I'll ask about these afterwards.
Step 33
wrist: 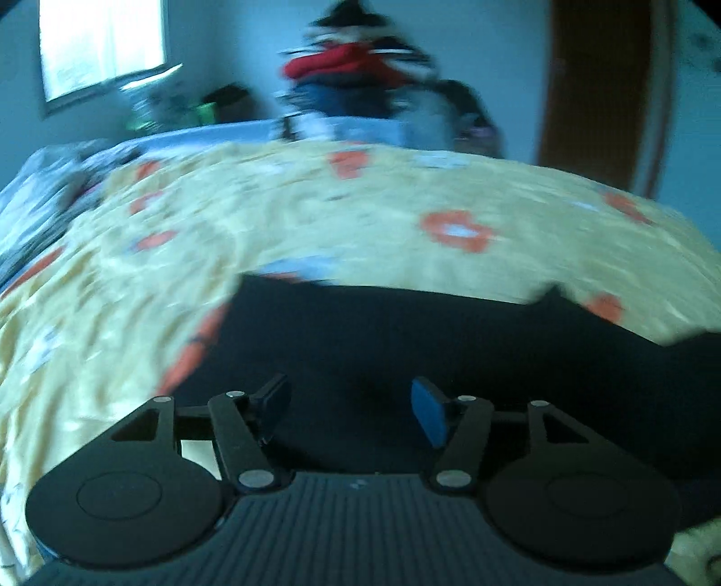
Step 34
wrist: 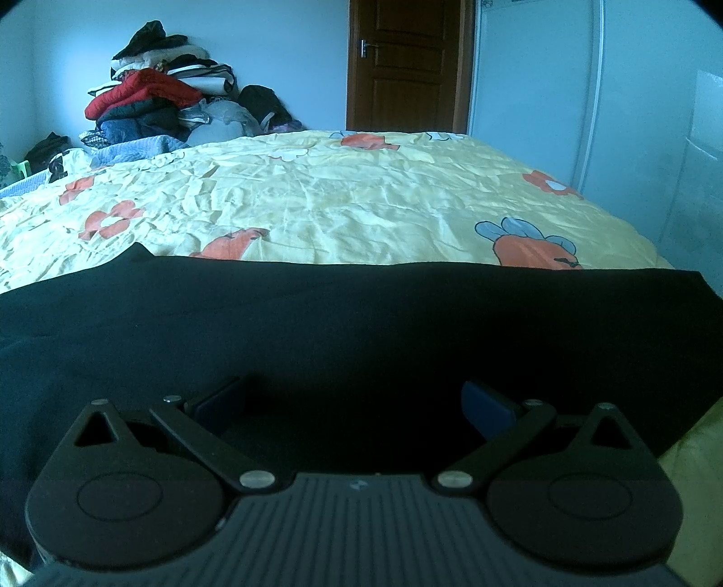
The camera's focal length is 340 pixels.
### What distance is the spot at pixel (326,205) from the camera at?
The spot at pixel (326,205) has a depth from the camera of 31.8 cm.

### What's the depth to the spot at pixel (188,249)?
The depth of the spot at pixel (188,249) is 25.4 cm.

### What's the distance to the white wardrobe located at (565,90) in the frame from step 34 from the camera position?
Along the camera's viewing axis, the white wardrobe located at (565,90) in the frame from step 34 is 66.3 cm out.

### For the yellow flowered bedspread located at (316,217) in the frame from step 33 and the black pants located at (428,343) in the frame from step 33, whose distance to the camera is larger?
From the camera's viewpoint, the farther of the yellow flowered bedspread located at (316,217) in the frame from step 33 and the black pants located at (428,343) in the frame from step 33 is the yellow flowered bedspread.

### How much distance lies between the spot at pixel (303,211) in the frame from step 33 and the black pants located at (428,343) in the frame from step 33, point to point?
The distance of the spot at pixel (303,211) in the frame from step 33 from the black pants located at (428,343) in the frame from step 33 is about 29.4 cm.

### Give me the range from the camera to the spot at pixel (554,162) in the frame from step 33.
The camera sees the spot at pixel (554,162) in the frame from step 33 at a depth of 203.3 cm.

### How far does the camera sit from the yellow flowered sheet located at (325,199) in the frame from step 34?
Looking through the camera, the yellow flowered sheet located at (325,199) in the frame from step 34 is about 33.2 cm away.

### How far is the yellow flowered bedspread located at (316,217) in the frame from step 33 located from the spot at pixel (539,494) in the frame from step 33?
The distance from the yellow flowered bedspread located at (316,217) in the frame from step 33 to the spot at pixel (539,494) in the frame from step 33 is 43.7 cm.

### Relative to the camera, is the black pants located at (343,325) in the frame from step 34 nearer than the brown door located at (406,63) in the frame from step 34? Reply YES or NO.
YES.

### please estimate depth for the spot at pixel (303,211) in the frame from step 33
The z-distance from the camera to the spot at pixel (303,211) in the frame from step 33 is 46.2 cm.

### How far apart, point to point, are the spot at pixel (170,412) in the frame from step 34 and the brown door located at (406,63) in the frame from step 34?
The segment joining the spot at pixel (170,412) in the frame from step 34 and the brown door located at (406,63) in the frame from step 34 has a length of 266.3 cm.

